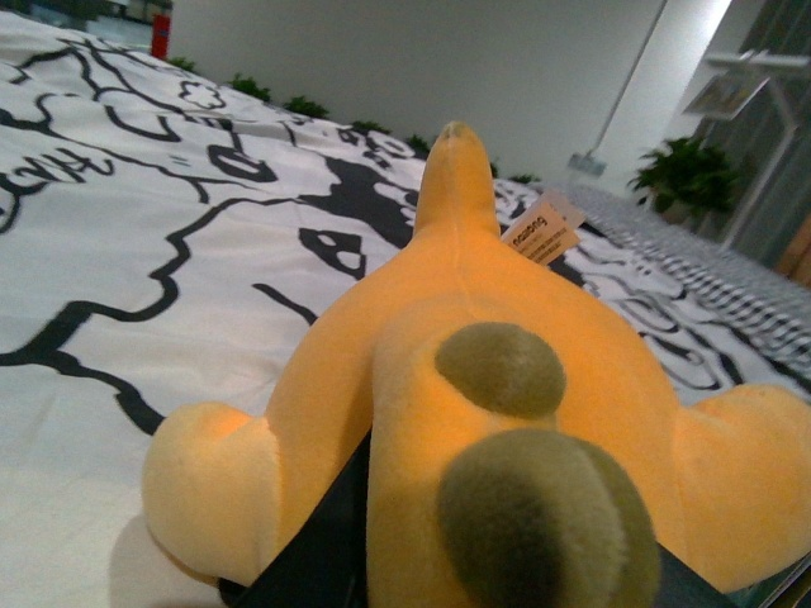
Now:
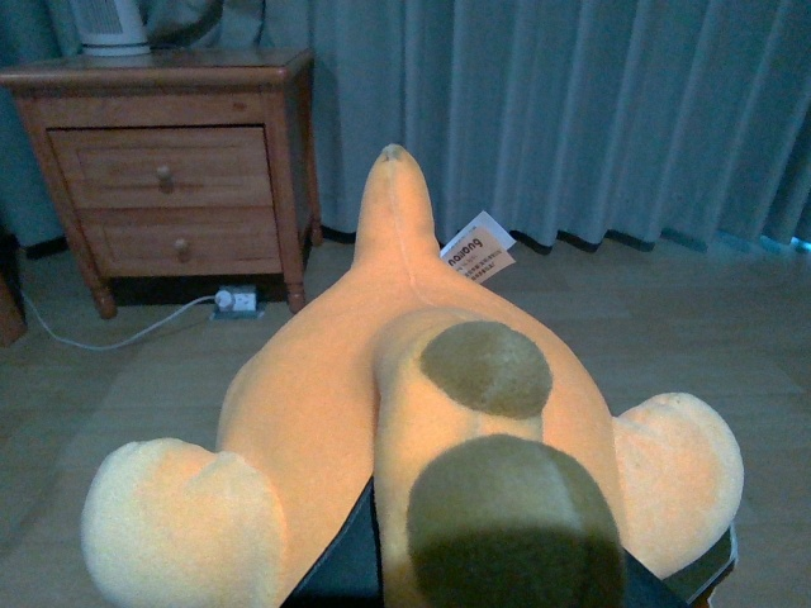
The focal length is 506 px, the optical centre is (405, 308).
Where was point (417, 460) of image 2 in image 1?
moved
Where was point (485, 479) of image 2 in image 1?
on the gripper
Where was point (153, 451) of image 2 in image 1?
moved
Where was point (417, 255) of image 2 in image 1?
moved
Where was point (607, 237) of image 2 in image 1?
hidden
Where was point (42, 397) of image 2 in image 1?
out of view
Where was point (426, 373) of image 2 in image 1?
moved
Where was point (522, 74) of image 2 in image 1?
hidden
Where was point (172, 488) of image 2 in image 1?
moved
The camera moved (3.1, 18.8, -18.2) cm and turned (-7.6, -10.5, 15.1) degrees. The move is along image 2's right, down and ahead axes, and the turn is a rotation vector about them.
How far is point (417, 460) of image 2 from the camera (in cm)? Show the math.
Same point in image 1: it moved, so can't triangulate
Depth by eye ≈ 7.1 cm
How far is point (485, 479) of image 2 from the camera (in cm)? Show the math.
Same point in image 1: it moves with the camera, so can't triangulate
Depth by eye ≈ 6.4 cm
